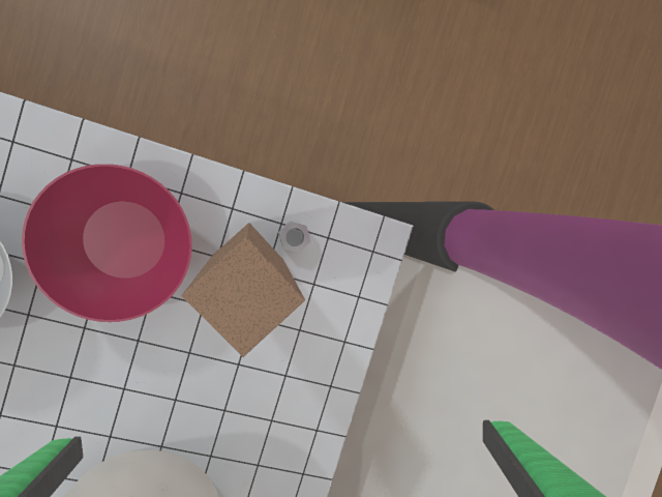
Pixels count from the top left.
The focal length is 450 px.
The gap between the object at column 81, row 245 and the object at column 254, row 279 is 0.016 metres.
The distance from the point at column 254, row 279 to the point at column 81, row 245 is 0.284 metres.
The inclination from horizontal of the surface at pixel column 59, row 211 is 55°.
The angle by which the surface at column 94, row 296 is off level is 55°.
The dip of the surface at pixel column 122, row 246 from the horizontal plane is 0°.
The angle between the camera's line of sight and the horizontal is 78°.
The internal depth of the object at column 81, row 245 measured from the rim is 0.052 metres.
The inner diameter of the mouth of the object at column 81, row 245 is 0.150 metres.
